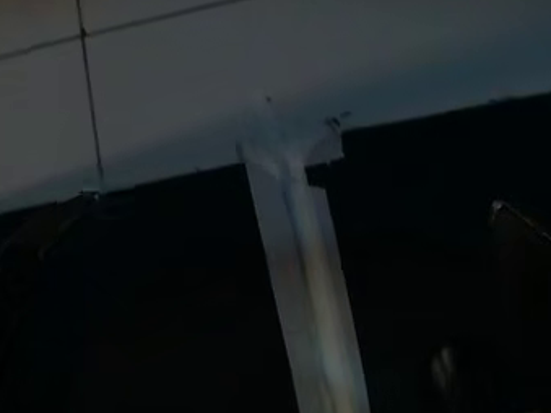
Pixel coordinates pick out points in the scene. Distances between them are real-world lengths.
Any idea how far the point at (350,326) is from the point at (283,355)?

7.0 cm.

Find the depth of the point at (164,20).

71.5 cm.

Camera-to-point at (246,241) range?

67.1 cm.

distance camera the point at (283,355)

65.8 cm.

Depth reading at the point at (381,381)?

64.6 cm.

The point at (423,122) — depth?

66.0 cm.

